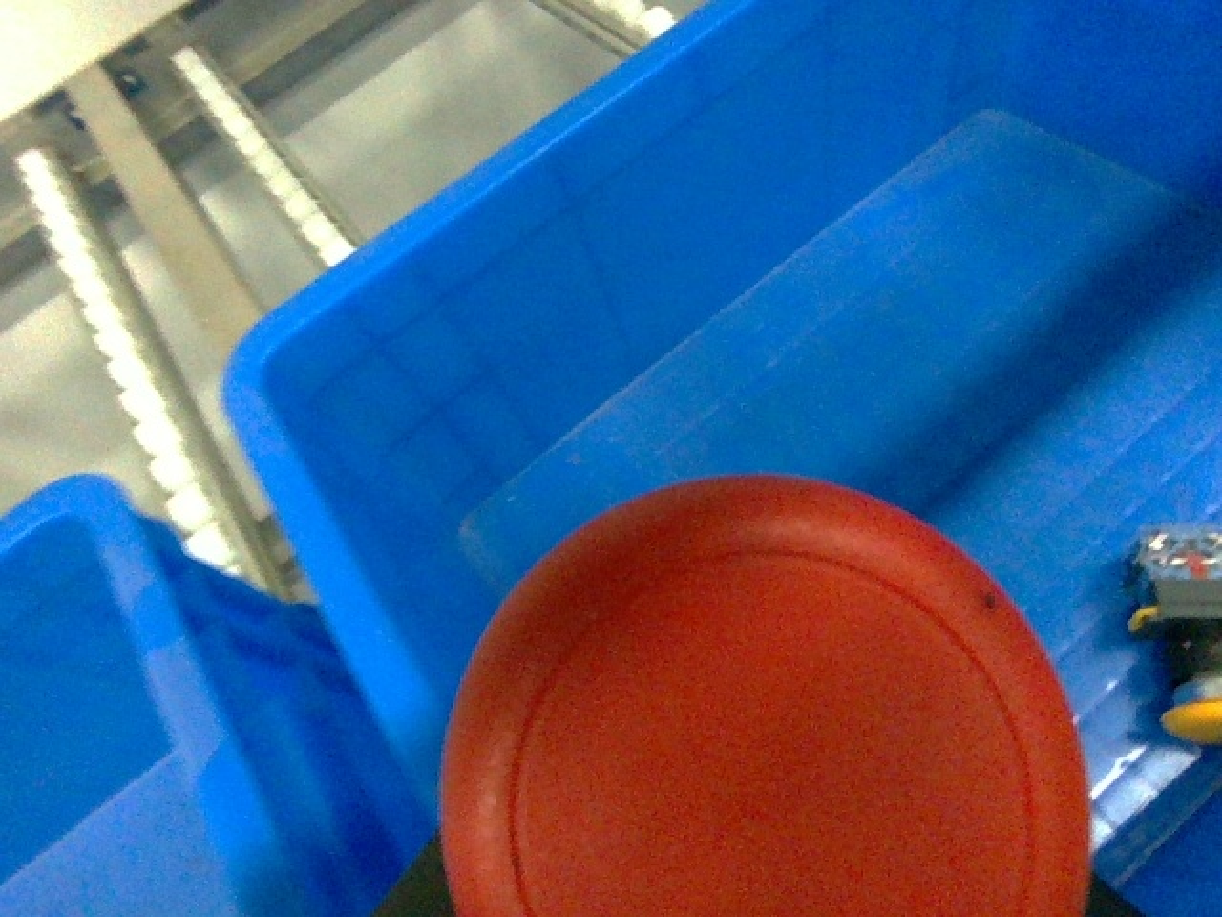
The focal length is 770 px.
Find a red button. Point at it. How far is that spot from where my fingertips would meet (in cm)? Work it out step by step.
Where the fingertips would meet: pixel (698, 651), depth ≈ 10.0 cm
Red button: pixel (766, 713), depth ≈ 7.1 cm
Forward = object depth - fingertip depth = 7.1 - 10.0 = -2.9 cm
Right of the fingertips ≈ 0.4 cm
Down from the fingertips ≈ -0.1 cm
Distance = √(forward² + right² + down²) = √((-2.9)² + 0.4² + (-0.1)²) = 2.9 cm
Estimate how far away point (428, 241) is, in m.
0.267
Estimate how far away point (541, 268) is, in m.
0.306
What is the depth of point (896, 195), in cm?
42.2
